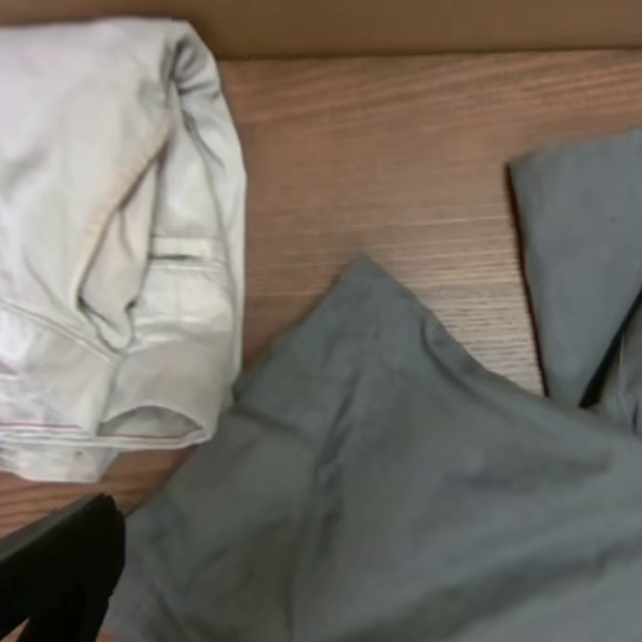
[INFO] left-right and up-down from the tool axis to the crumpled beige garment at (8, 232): 9 inches to the left, then 1 inch down
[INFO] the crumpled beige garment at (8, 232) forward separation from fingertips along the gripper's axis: 10 inches
